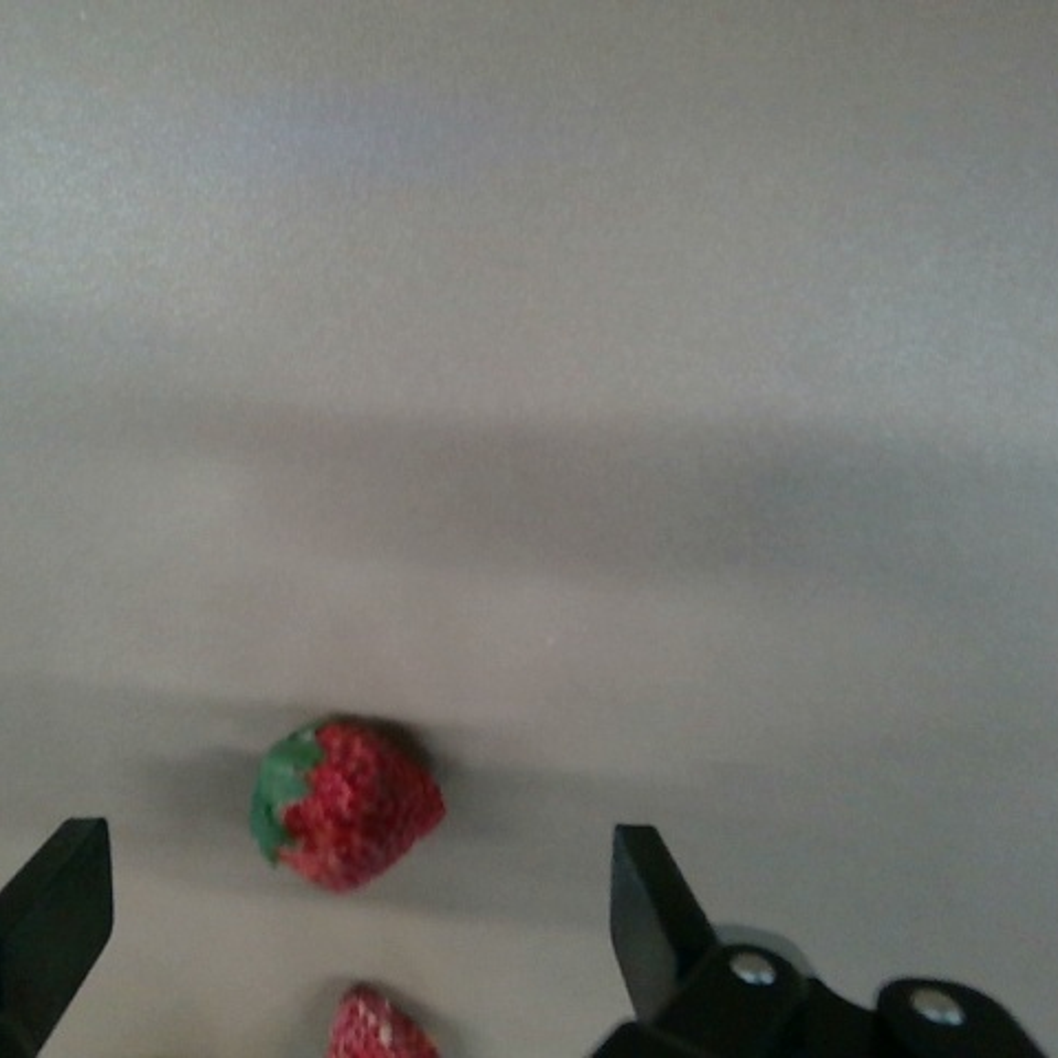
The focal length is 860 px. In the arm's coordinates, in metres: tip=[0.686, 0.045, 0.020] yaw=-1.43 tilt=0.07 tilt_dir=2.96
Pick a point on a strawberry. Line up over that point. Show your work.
Strawberry: pixel (344, 801)
Where the gripper would land: (370, 842)
Error right in the image ≈ -0.004 m
Error up in the image ≈ 0.009 m
Image right, in the arm's axes = (cos(yaw), sin(yaw)) = (cos(-1.43), sin(-1.43)) = (0.140, -0.990)
Image up, in the arm's axes = (-sin(yaw), cos(yaw)) = (0.990, 0.140)
Move = error right · image right + error up · image up = -0.004 · (0.140, -0.990) + 0.009 · (0.990, 0.140) = (0.008, 0.005) m
Goal = tip + move = (0.686, 0.045) + (0.008, 0.005) = (0.694, 0.050) m
Length of the move = √(0.008² + 0.005²) = 0.009 m
Lined up to begin with (within 0.02 m)? 0.009 < 0.02, so yes
